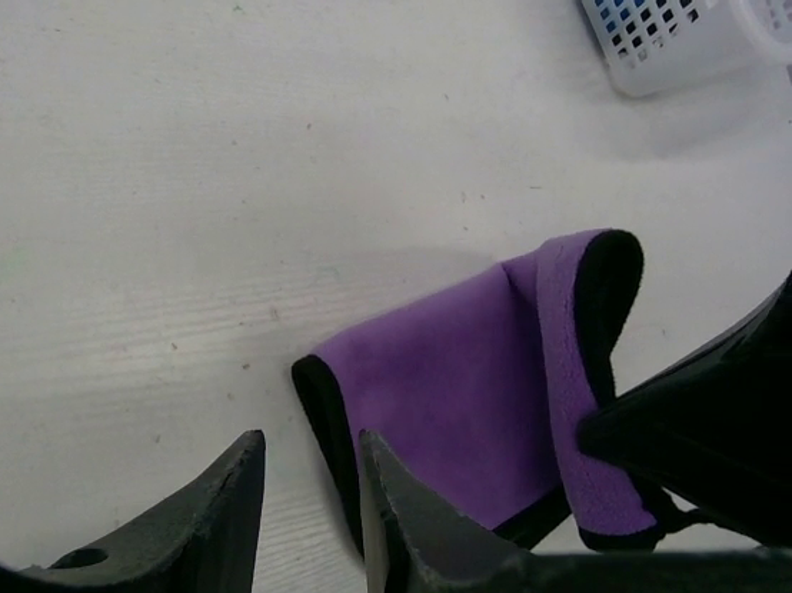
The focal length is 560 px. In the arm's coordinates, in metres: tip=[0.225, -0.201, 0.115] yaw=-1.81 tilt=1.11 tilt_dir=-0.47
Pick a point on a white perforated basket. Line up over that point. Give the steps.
White perforated basket: pixel (659, 43)
Going straight down, the gripper lands at: (221, 451)
Gap right in the picture ≈ 0.267 m
Gap up in the picture ≈ 0.269 m
Picture right, in the arm's axes = (cos(yaw), sin(yaw)) = (cos(-1.81), sin(-1.81)) = (-0.237, -0.972)
Picture up, in the arm's axes = (-sin(yaw), cos(yaw)) = (0.972, -0.237)
Move = gap right * picture right + gap up * picture up = 0.267 * (-0.237, -0.972) + 0.269 * (0.972, -0.237) = (0.198, -0.323) m
Target = tip + move = (0.225, -0.201) + (0.198, -0.323) = (0.423, -0.524) m
Length of the move = sqrt(0.198^2 + (-0.323)^2) = 0.379 m
Lined up to begin with (within 0.02 m)? 0.379 >= 0.02, so no
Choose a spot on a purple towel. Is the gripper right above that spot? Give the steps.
Purple towel: pixel (479, 377)
Going straight down, the gripper lands at: (221, 451)
Gap right in the picture ≈ 0.131 m
Gap up in the picture ≈ 0.040 m
Picture right, in the arm's axes = (cos(yaw), sin(yaw)) = (cos(-1.81), sin(-1.81)) = (-0.237, -0.972)
Picture up, in the arm's axes = (-sin(yaw), cos(yaw)) = (0.972, -0.237)
Move = gap right * picture right + gap up * picture up = 0.131 * (-0.237, -0.972) + 0.040 * (0.972, -0.237) = (0.008, -0.137) m
Target = tip + move = (0.225, -0.201) + (0.008, -0.137) = (0.233, -0.338) m
Length of the move = sqrt(0.008^2 + (-0.137)^2) = 0.137 m
Lined up (within 0.02 m)? 0.137 >= 0.02, so no
